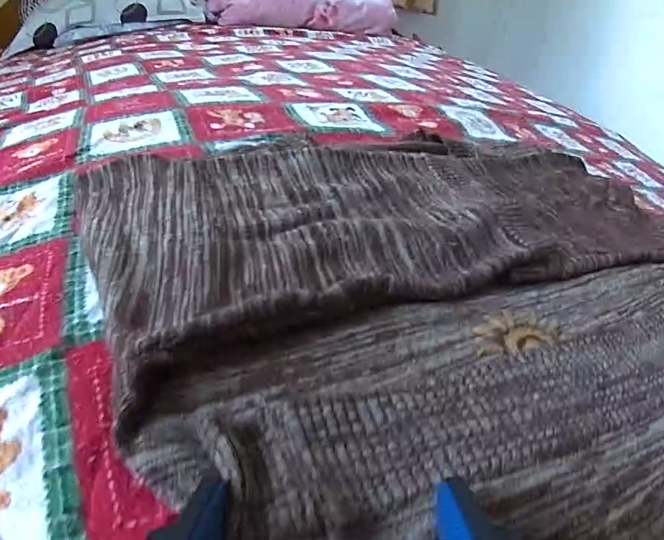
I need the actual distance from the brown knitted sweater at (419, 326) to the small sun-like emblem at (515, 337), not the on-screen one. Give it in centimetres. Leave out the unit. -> 4.4
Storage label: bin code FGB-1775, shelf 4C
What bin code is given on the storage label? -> The bin code is FGB-1775.
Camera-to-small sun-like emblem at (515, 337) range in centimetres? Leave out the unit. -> 18.6
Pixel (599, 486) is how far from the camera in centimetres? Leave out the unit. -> 12.4
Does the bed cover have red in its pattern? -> Yes, it does.
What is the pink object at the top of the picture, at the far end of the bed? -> It looks like a pink pillow.
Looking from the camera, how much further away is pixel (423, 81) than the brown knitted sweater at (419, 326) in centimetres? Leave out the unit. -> 51.8
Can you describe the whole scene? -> A brown and grey knitted garment lies partly folded on a bed covered with a red, white and green patchwork quilt. Pillows sit at the far end of the bed, next to a pale wall. The tips of a gripper show at the bottom edge.
